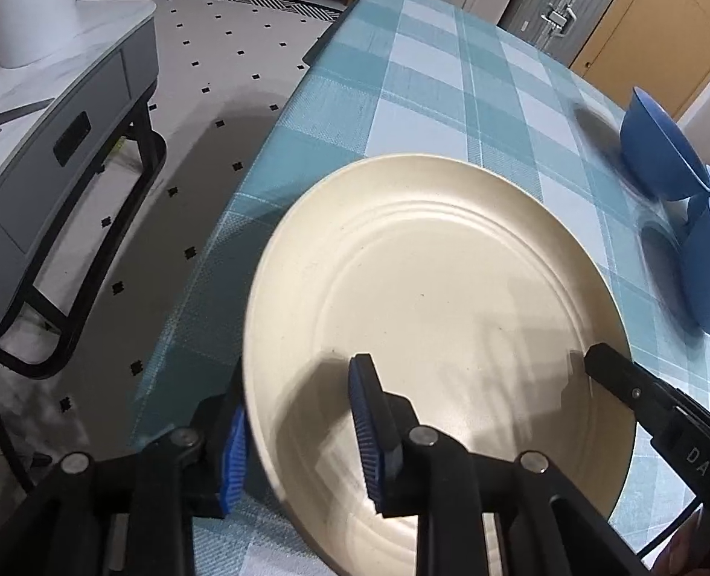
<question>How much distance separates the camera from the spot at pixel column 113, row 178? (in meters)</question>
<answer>0.630 m.</answer>
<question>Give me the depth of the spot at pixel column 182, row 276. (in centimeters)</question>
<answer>59.5 cm.</answer>
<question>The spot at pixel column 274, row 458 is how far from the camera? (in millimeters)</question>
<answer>92 mm.</answer>
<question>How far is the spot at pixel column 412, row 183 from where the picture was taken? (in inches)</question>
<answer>6.6 in.</answer>
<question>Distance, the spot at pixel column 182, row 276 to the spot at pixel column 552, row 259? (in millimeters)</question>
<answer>578 mm.</answer>
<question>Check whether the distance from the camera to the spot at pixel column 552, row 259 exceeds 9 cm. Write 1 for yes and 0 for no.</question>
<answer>1</answer>
